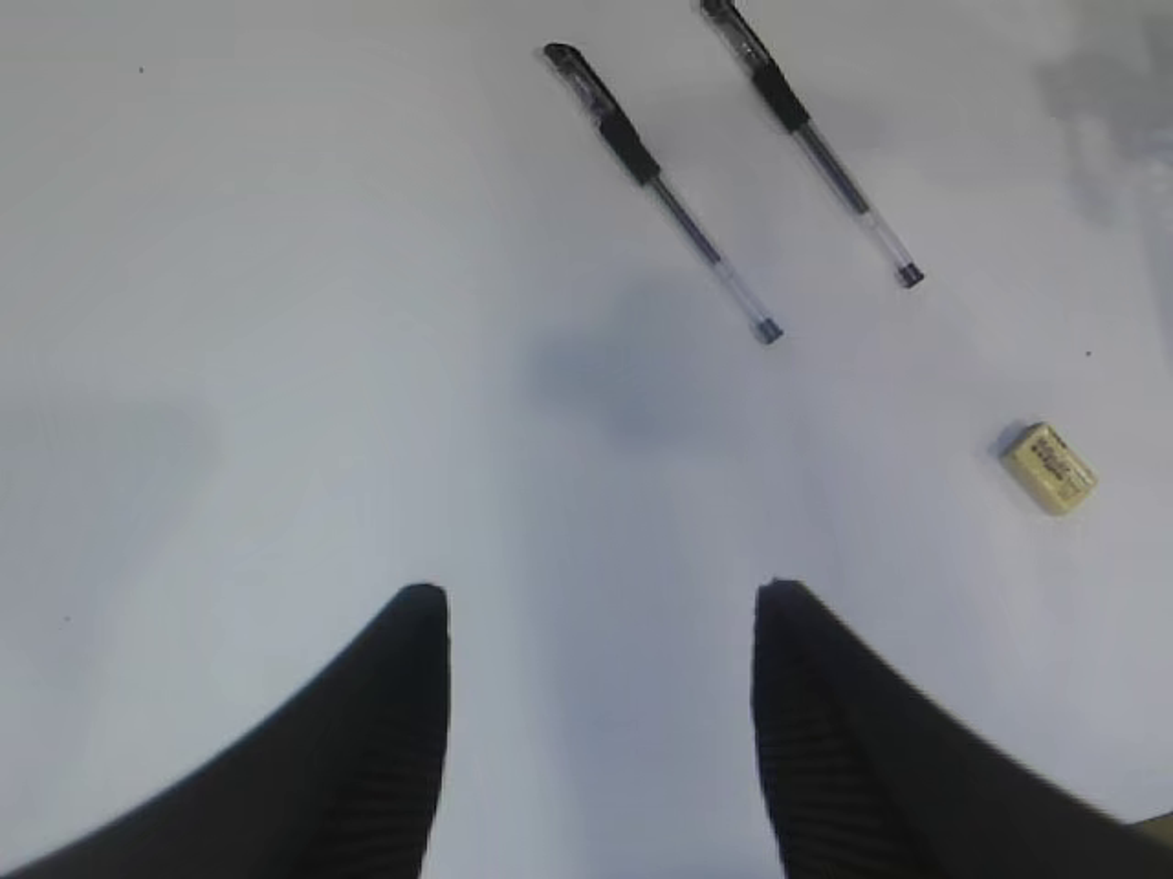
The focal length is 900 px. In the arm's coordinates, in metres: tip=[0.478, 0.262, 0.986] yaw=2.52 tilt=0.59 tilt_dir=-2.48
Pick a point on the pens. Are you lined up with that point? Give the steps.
Pens: at (660, 189)
Going straight down, the gripper lands at: (485, 610)
Gap right in the picture ≈ 0.066 m
Gap up in the picture ≈ 0.168 m
Picture right, in the arm's axes = (cos(yaw), sin(yaw)) = (cos(2.52), sin(2.52)) = (-0.813, 0.582)
Picture up, in the arm's axes = (-sin(yaw), cos(yaw)) = (-0.582, -0.813)
Move = gap right × picture right + gap up × picture up = 0.066 × (-0.813, 0.582) + 0.168 × (-0.582, -0.813) = (-0.151, -0.098) m
Target = tip + move = (0.478, 0.262) + (-0.151, -0.098) = (0.327, 0.164) m
Distance to move = √((-0.151)² + (-0.098)²) = 0.180 m
Lined up (within 0.02 m)? 0.180 ≥ 0.02, so no
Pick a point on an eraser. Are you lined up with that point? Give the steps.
Eraser: at (1049, 466)
Going straight down, the gripper lands at: (485, 610)
Gap right in the picture ≈ 0.224 m
Gap up in the picture ≈ 0.058 m
Picture right, in the arm's axes = (cos(yaw), sin(yaw)) = (cos(2.52), sin(2.52)) = (-0.813, 0.582)
Picture up, in the arm's axes = (-sin(yaw), cos(yaw)) = (-0.582, -0.813)
Move = gap right × picture right + gap up × picture up = 0.224 × (-0.813, 0.582) + 0.058 × (-0.582, -0.813) = (-0.216, 0.083) m
Target = tip + move = (0.478, 0.262) + (-0.216, 0.083) = (0.262, 0.345) m
Distance to move = √((-0.216)² + 0.083²) = 0.231 m
Lined up (within 0.02 m)? 0.231 ≥ 0.02, so no
